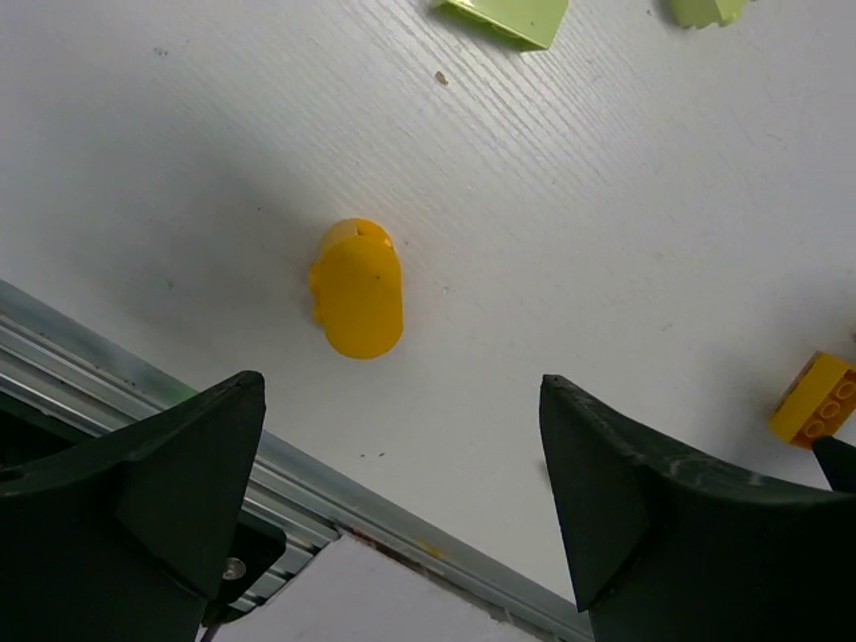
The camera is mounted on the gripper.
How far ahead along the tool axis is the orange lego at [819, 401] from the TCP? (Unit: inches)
about 3.8 in

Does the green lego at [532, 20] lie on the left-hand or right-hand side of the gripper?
right

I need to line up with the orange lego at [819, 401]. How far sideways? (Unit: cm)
right 26.7 cm

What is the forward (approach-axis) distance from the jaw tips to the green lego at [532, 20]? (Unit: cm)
about 14.4 cm

